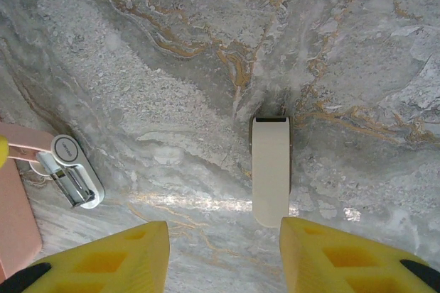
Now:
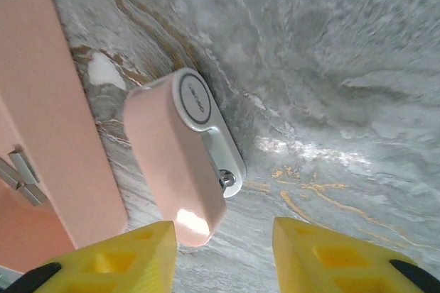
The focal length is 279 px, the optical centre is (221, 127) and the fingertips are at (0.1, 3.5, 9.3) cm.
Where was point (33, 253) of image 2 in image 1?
out of view
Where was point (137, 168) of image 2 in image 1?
[46, 201]
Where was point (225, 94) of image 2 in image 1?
[88, 149]
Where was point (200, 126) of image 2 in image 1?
[67, 163]
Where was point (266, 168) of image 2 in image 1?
[116, 189]
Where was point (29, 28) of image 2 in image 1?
out of view
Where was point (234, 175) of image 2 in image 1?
[95, 194]
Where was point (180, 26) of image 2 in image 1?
[62, 117]
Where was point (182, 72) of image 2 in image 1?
[59, 136]
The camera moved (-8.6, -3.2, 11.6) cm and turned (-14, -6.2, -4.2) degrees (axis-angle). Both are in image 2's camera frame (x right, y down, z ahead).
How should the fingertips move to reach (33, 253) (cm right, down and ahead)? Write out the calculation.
Match in image 1: out of view, so can't triangulate
Depth by eye ≈ 18.9 cm
Right of the camera ≈ -12.9 cm
Down from the camera ≈ 8.7 cm
From the fingertips = (right, down, depth) - fingertips = (-12.9, 8.7, 18.9) - (0.1, 3.5, 9.3) = (-13.0, 5.2, 9.6) cm
Would closing now pinch that exact spot? no
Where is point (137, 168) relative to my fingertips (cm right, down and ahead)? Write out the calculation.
Match in image 1: (46, 201)
Lens distortion: small
With the camera's turn undone = (46, 201) rotated by (14, 6.2, 4.2) degrees = (88, 118)
Parallax in y = 118 - 168 = -50 px
Pixels from centre = 118 - 127 = -9 px
Depth = (focal length × move down - pixels from centre × move ahead) / parallax = (279 × (-3.2) - (-9) × 11.6) / (-50) = (-892.8 - (-104.4)) / (-50) = -788.4 / (-50) = 15.8 cm
Right of the camera = (x - centre x) × depth / focal length = (137 - 221) × 15.8 / 279 = -4.8 cm
Down from the camera = (y - centre y) × depth / focal length = (168 - 127) × 15.8 / 279 = 2.3 cm
From the fingertips = (right, down, depth) - fingertips = (-4.8, 2.3, 15.8) - (0.1, 3.5, 9.3) = (-4.9, -1.2, 6.5) cm
Would closing now pinch that exact spot? no
